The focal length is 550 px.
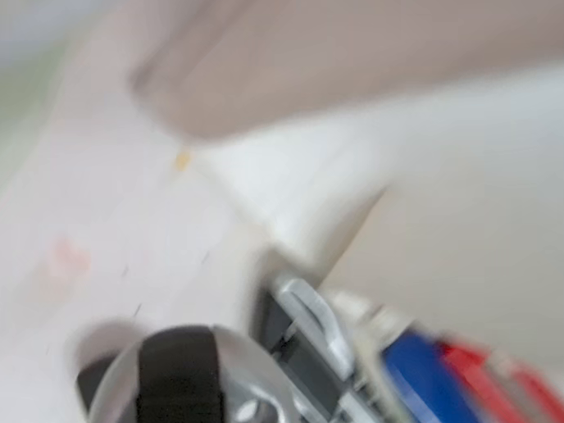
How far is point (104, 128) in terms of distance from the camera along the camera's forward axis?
0.213m

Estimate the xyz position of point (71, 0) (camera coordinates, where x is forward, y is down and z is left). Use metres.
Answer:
(0.212, -0.078, 0.084)

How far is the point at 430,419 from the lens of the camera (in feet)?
0.793

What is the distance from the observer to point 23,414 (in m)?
0.199

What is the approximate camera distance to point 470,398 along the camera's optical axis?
0.818 ft

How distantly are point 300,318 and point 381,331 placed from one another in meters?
0.042

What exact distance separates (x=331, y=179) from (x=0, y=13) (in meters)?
0.146

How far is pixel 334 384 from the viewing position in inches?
8.71

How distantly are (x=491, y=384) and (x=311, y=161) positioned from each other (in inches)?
4.62

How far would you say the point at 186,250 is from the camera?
22.1 centimetres

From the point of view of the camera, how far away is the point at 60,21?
0.691 ft

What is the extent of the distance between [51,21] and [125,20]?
0.096 ft

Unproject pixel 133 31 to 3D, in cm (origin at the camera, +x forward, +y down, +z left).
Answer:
(21.9, -6.7, 6.1)

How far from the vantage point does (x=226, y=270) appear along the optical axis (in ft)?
0.739

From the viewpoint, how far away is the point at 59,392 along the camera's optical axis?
0.669 ft

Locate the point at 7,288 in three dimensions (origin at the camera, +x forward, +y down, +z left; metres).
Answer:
(0.200, 0.028, 0.108)
